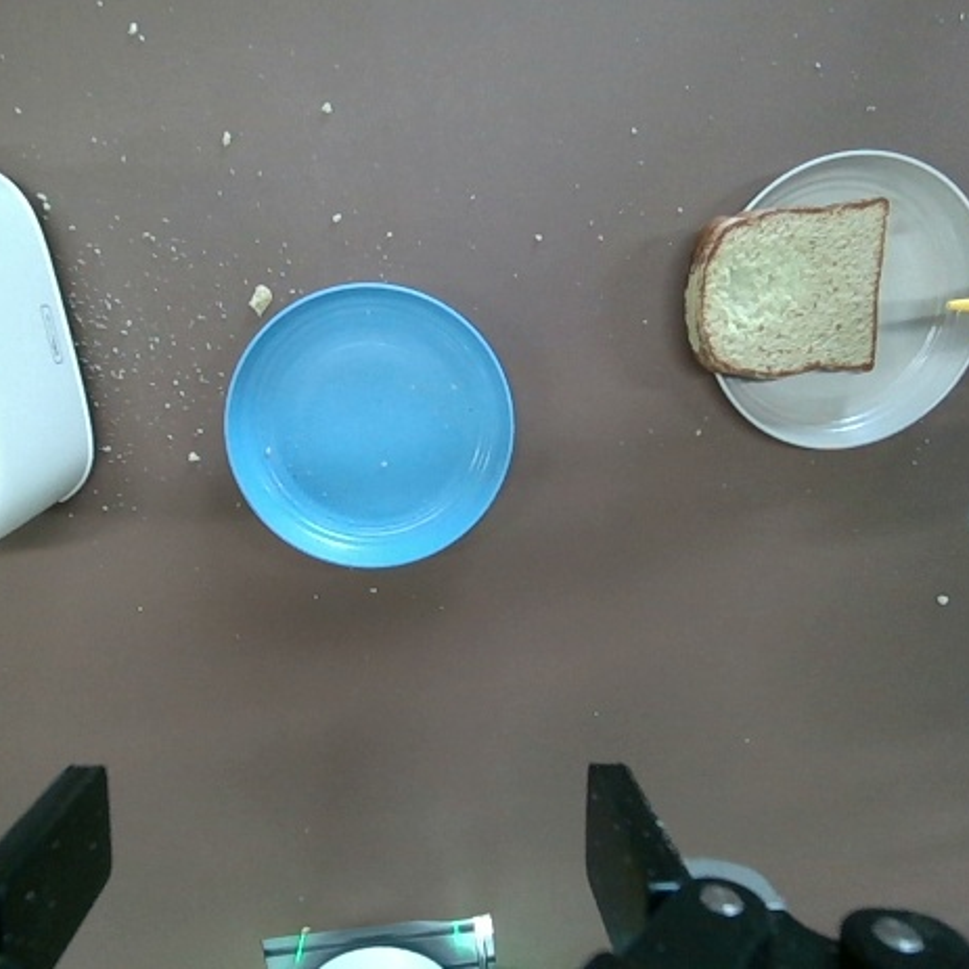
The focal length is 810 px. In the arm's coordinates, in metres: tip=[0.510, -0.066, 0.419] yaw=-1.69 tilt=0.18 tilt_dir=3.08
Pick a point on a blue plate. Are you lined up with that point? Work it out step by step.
Blue plate: at (369, 425)
Spot straight below the gripper: (381, 404)
Error right in the picture ≈ -0.008 m
Error up in the picture ≈ -0.016 m
Picture right, in the arm's axes = (cos(yaw), sin(yaw)) = (cos(-1.69), sin(-1.69)) = (-0.119, -0.993)
Picture up, in the arm's axes = (-sin(yaw), cos(yaw)) = (0.993, -0.119)
Move = error right × picture right + error up × picture up = -0.008 × (-0.119, -0.993) + (-0.016) × (0.993, -0.119) = (-0.015, 0.010) m
New position = tip + move = (0.510, -0.066) + (-0.015, 0.010) = (0.495, -0.056) m
Length of the move = √((-0.015)² + 0.010²) = 0.018 m
Lined up (within 0.02 m)? 0.018 < 0.02, so yes
